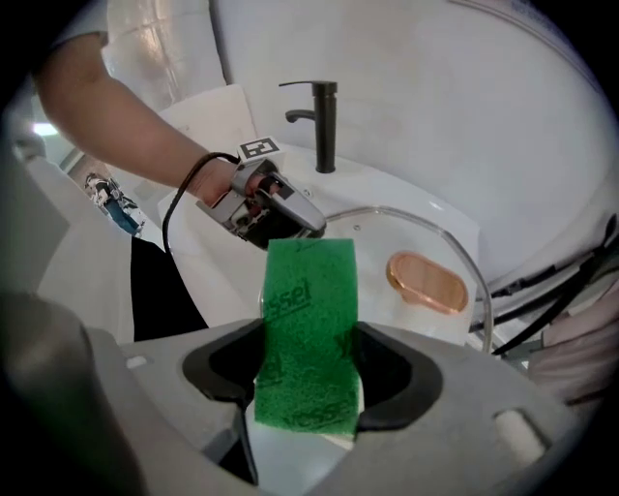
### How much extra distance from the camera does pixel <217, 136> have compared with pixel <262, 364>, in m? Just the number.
0.281

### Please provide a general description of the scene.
The photograph shows a white washbasin seen through a wide-angle lens, with the gripper's jaws in the foreground. A person's arm reaches in from the left with a grey device bearing a black-and-white square marker at the hand. A round, transparent item with a metallic rim and a copper-coloured oval piece are in the basin area.

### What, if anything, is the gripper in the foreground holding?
The gripper is holding a green sponge between its black jaws.

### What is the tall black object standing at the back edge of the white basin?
It is a faucet with a lever handle on top.

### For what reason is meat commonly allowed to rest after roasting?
Resting allows the juices to redistribute, so that less liquid is lost when the meat is carved.

